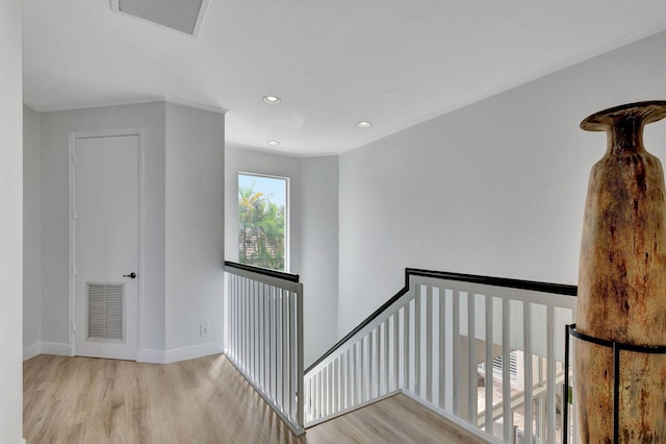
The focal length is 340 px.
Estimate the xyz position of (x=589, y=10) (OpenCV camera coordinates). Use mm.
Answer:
(1467, -1205, 1949)

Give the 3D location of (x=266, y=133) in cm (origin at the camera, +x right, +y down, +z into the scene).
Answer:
(-86, -114, 443)

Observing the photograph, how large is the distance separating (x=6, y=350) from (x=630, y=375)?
2.27 metres

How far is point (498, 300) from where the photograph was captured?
3146 mm

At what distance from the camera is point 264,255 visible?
17.9ft

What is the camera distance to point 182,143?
330cm

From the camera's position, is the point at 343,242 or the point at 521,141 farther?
the point at 343,242

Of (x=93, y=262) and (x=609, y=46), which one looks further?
(x=93, y=262)

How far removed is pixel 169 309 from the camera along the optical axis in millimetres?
3162

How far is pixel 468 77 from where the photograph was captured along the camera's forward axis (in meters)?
2.81

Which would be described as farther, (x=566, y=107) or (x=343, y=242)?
(x=343, y=242)

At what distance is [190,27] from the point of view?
6.86 feet

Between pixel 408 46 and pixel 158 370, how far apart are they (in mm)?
3286

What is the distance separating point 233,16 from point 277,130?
229 centimetres

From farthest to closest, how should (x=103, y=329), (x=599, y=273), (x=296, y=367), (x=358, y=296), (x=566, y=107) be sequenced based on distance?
(x=358, y=296) → (x=103, y=329) → (x=566, y=107) → (x=296, y=367) → (x=599, y=273)

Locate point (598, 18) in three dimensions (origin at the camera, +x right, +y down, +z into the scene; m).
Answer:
(1.58, -1.21, 2.02)

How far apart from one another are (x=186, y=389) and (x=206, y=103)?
2.55 m

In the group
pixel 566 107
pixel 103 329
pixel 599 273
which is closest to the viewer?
pixel 599 273

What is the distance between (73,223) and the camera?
3.28 metres

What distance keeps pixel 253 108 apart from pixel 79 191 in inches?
73.0

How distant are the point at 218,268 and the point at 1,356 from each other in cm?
214

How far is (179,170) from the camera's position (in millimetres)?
3271

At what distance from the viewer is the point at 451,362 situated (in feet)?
11.5
